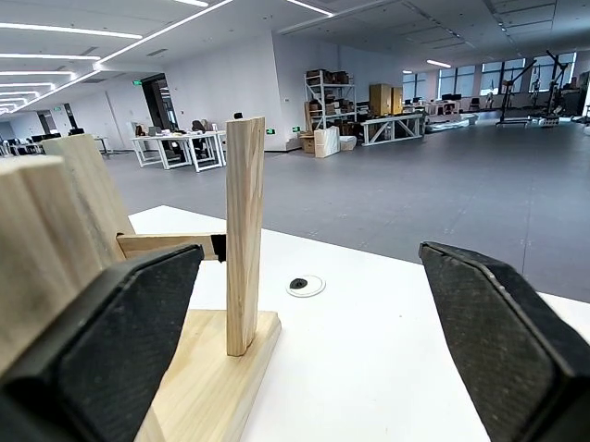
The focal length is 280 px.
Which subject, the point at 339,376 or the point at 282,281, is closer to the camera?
the point at 339,376

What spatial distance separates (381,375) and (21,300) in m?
0.271

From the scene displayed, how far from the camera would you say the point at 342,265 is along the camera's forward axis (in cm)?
44.7

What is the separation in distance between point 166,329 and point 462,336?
0.080 m

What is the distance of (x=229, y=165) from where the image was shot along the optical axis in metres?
0.202

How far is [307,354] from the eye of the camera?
29.0cm

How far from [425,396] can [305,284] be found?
21.1cm

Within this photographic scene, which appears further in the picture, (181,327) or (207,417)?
(207,417)

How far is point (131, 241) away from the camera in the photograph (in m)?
0.257

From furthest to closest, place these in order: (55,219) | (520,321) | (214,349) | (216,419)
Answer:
(214,349) → (216,419) → (55,219) → (520,321)

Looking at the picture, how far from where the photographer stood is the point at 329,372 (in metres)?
0.267

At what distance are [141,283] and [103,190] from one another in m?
0.230

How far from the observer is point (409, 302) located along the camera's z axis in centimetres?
34.3

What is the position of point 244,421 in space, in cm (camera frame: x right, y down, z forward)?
(-4.2, 16.9, 23.0)

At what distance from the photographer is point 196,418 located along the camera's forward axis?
0.216m

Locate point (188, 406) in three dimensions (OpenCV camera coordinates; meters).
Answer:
(-0.087, 0.152, 0.226)

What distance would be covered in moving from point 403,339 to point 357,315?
59 millimetres

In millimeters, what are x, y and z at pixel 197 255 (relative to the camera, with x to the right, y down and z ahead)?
(-33, 12, 98)

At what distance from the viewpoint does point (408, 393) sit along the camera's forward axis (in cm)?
23.6

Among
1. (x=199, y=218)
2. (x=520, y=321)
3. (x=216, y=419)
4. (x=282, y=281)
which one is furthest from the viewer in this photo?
(x=199, y=218)

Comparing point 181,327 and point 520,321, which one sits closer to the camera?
point 520,321

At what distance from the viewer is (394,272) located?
0.411 metres

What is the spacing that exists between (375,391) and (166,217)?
72.3 cm
